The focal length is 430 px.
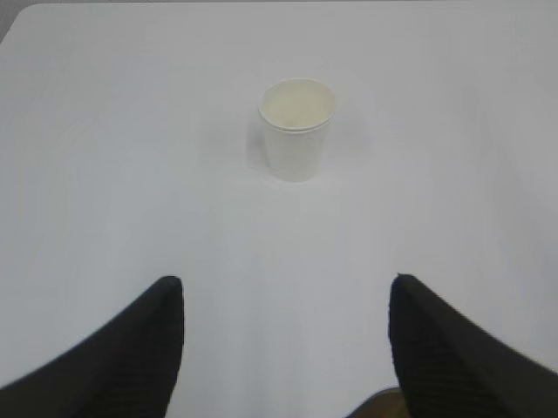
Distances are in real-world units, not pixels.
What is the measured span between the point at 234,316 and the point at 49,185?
0.784ft

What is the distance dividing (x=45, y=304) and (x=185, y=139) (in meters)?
0.214

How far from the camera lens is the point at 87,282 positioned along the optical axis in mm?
373

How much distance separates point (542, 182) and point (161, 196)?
15.47 inches

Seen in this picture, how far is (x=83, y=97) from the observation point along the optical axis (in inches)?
20.58

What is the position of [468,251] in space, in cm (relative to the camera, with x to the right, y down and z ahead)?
(17.5, 5.2, 39.8)

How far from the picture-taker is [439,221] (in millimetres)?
418

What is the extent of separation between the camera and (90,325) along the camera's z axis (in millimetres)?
351

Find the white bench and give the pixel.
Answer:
(114, 174)

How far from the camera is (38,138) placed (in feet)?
1.571

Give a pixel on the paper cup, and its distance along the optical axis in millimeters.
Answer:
(296,130), 381 millimeters

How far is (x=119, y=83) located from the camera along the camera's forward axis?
1.771 feet

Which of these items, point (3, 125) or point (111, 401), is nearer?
point (111, 401)

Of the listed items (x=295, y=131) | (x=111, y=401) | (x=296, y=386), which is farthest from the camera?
(x=295, y=131)

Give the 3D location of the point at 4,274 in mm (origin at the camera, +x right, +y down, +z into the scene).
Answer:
(-238, 70, 377)

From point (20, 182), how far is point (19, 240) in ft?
0.242

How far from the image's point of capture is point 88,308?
35.9 cm

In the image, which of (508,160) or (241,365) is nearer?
(241,365)

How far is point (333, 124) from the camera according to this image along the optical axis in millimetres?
500
